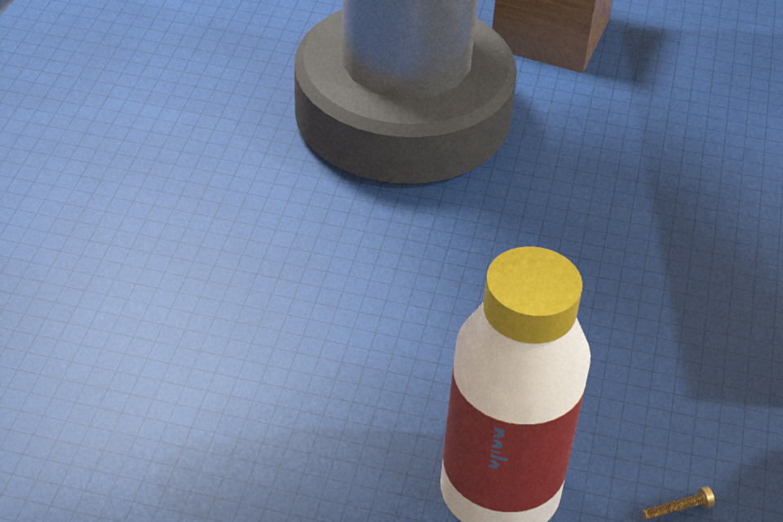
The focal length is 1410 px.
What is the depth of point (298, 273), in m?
0.59
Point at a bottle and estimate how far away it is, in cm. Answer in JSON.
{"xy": [515, 391], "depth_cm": 44.9}
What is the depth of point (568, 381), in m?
0.45
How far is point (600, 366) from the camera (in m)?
0.56
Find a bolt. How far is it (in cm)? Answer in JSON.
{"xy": [697, 499], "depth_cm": 51.2}
